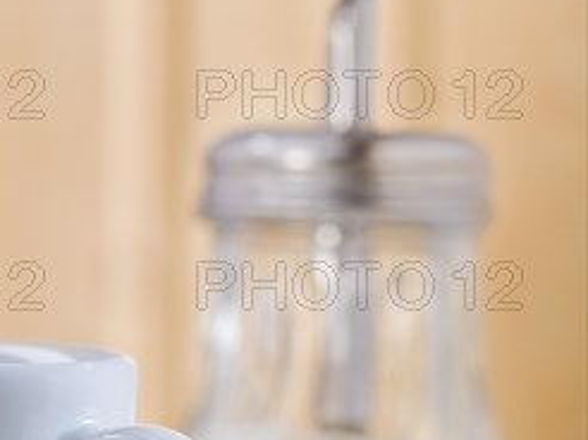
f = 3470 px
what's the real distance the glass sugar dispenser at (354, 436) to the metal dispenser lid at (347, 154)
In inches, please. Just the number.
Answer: 2.4
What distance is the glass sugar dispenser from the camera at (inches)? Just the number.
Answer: 28.9
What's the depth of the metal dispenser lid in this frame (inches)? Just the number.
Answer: 28.3
